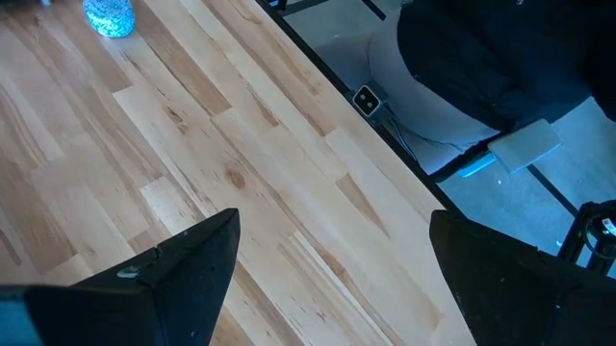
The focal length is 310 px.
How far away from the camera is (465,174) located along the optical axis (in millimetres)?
1103

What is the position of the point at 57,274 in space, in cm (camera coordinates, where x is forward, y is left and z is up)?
(33.5, 27.5, -10.8)

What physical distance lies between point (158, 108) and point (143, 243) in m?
0.197

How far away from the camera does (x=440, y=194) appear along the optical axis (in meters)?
0.540

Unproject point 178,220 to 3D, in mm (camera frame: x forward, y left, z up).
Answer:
(396, 167, -57)

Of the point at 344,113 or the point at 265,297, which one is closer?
the point at 265,297

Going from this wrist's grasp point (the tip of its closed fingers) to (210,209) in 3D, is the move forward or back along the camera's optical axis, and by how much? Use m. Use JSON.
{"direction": "forward", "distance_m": 0.303}

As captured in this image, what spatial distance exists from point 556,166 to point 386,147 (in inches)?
90.78

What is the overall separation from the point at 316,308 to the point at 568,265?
37.1 cm

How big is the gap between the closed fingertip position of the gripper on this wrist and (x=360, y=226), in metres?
0.370

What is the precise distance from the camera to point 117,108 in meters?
0.432

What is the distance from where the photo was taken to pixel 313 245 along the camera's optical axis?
1.427 feet

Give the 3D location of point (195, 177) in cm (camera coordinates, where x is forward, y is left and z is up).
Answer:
(42.5, 15.6, -0.2)

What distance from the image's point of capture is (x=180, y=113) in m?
0.457

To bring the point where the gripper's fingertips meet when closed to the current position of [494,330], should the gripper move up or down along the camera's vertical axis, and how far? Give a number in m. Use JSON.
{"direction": "down", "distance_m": 0.020}

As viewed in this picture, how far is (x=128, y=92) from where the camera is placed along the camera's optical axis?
1.463ft

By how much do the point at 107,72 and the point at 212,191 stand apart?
0.238 m

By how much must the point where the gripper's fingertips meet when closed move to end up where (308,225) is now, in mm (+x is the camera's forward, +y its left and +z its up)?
(336, 12, -52)

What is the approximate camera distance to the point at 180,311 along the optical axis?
0.068 metres

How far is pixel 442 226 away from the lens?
0.332 feet

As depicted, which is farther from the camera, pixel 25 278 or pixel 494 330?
pixel 25 278

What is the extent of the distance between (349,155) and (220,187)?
214mm

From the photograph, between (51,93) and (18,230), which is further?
(51,93)

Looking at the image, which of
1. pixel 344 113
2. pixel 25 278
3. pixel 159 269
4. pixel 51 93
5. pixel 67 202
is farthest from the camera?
pixel 344 113

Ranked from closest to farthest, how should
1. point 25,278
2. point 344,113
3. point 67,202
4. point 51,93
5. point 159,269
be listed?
point 159,269, point 25,278, point 67,202, point 51,93, point 344,113

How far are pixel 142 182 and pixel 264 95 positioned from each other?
22.8cm

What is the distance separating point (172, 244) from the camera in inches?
3.00
